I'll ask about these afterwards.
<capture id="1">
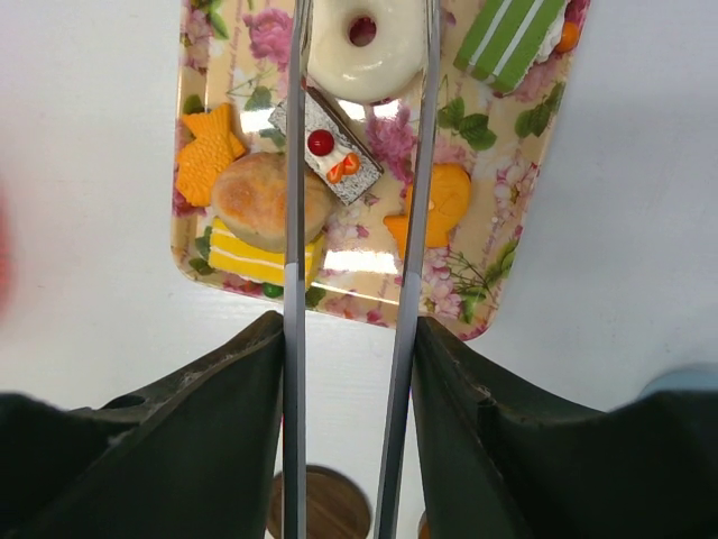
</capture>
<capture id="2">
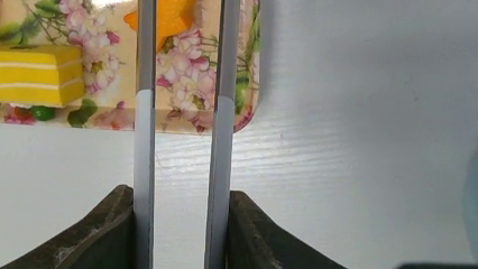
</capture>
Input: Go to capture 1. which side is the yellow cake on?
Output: left
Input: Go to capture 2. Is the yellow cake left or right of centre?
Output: left
